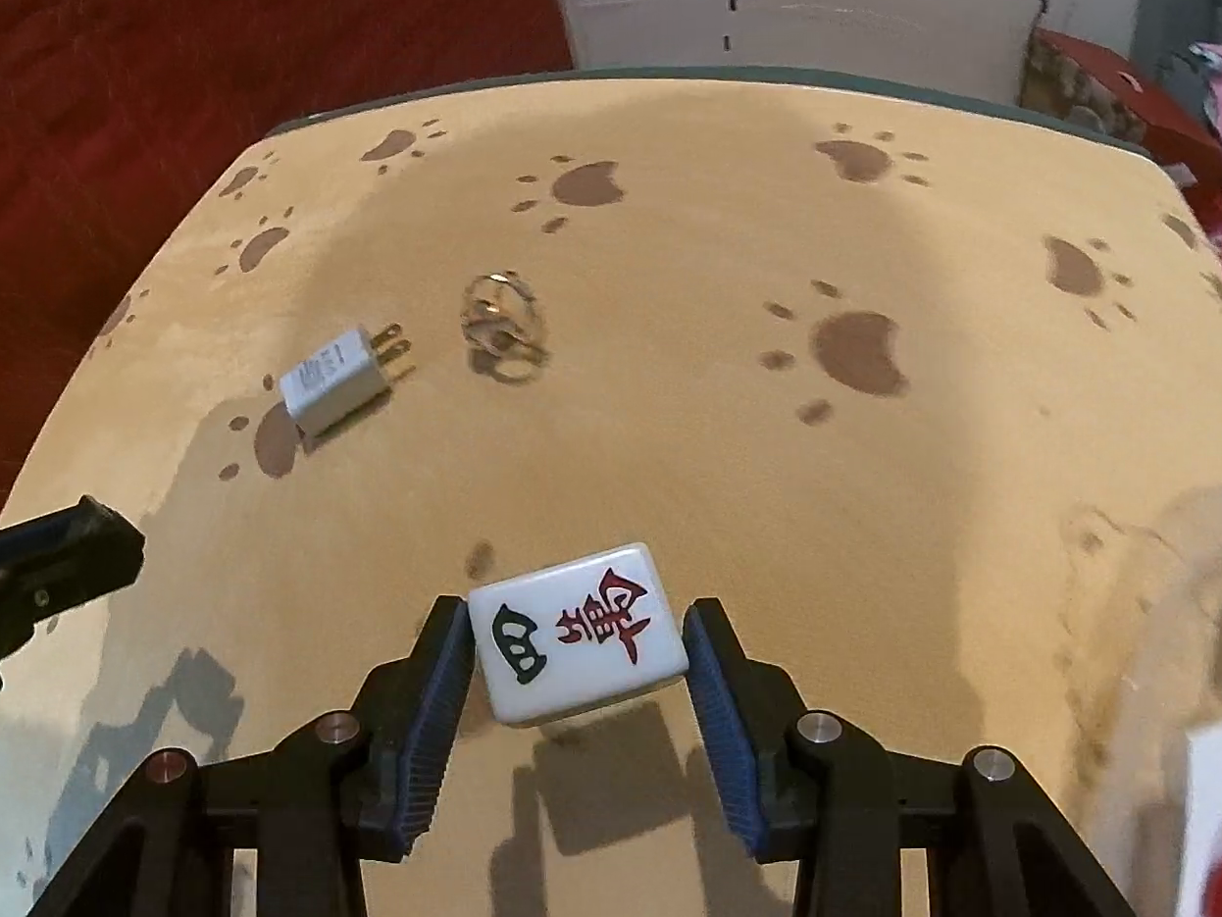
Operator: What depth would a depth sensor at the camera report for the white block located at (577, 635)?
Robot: 11.3 centimetres
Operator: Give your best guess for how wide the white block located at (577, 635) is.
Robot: 3.9 centimetres
